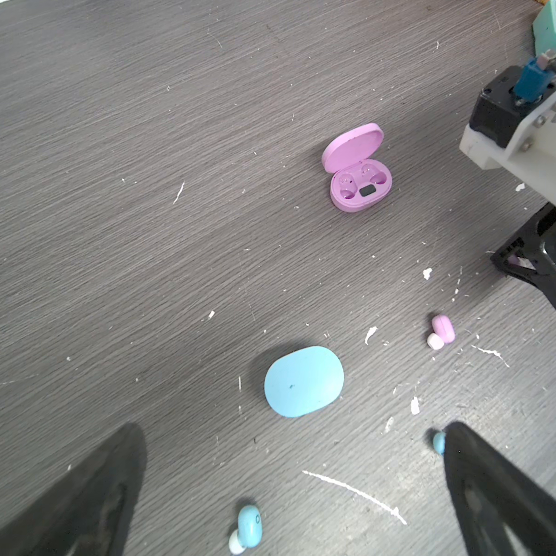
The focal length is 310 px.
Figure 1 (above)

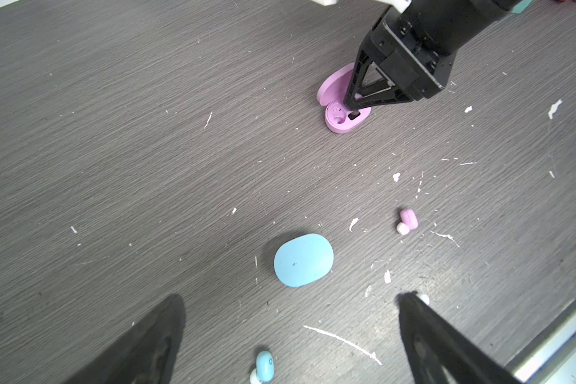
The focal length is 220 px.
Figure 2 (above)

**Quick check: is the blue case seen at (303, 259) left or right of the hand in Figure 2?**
Right

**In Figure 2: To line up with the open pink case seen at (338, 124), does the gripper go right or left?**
Right

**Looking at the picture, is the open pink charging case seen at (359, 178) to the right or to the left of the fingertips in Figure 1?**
Right

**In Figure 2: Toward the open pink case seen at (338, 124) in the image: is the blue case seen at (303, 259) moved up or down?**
Up

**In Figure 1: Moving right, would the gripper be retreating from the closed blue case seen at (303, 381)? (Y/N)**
N

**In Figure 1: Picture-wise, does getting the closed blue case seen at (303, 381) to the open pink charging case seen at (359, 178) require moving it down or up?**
Up

